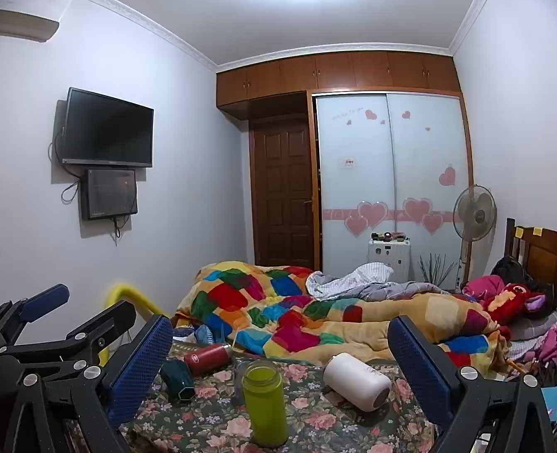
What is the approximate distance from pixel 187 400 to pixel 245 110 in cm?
288.7

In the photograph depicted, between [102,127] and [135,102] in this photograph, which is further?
[135,102]

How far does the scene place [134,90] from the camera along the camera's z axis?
4.721ft

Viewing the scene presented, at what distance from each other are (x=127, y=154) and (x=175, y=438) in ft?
5.07

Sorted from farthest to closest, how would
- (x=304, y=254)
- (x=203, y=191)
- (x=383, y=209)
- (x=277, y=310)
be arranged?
(x=304, y=254) > (x=203, y=191) > (x=383, y=209) > (x=277, y=310)

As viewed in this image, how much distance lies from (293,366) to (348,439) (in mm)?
256

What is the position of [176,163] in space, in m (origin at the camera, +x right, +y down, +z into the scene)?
(-0.847, -0.533, 1.980)

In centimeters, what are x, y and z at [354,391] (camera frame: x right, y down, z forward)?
(14.4, 30.7, 39.5)

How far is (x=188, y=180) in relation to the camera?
7.070ft

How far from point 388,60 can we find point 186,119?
6.573 ft

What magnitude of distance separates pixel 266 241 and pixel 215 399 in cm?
279.1

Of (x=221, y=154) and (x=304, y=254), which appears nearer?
(x=221, y=154)

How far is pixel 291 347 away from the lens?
30.66 inches

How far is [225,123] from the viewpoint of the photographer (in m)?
2.78

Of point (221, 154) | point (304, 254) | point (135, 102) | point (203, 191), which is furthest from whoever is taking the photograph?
point (304, 254)

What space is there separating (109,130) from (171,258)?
1.10 meters

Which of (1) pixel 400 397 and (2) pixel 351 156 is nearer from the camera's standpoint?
(1) pixel 400 397

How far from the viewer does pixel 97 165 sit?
1176 millimetres

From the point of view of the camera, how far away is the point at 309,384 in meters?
0.50

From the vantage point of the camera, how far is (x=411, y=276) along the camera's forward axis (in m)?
2.12

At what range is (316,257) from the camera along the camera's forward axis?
241.6 centimetres

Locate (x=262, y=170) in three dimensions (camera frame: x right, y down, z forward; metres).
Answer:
(-0.199, -0.704, 3.170)

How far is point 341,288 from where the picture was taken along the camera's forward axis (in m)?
1.21
